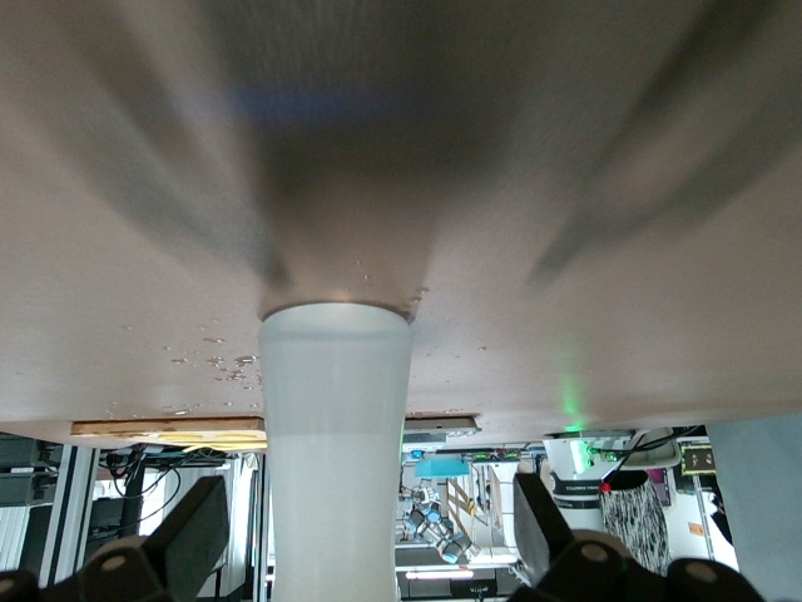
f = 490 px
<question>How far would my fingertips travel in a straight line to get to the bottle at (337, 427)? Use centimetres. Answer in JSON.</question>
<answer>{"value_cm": 3.2}</answer>
